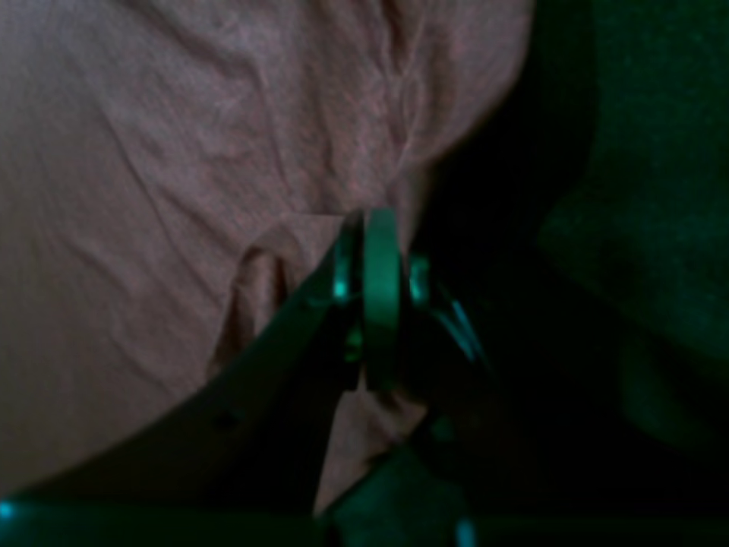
Query: Is the camera more than 20cm away from the surface at (x=634, y=80)? Return a boolean.
Result: False
Query: Guess how far the surface at (x=639, y=164) is from the lens. Use cm. Digits only.
Result: 8.7
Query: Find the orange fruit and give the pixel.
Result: Orange fruit not found.
Query: Point to the T-shirt.
Result: (x=133, y=189)
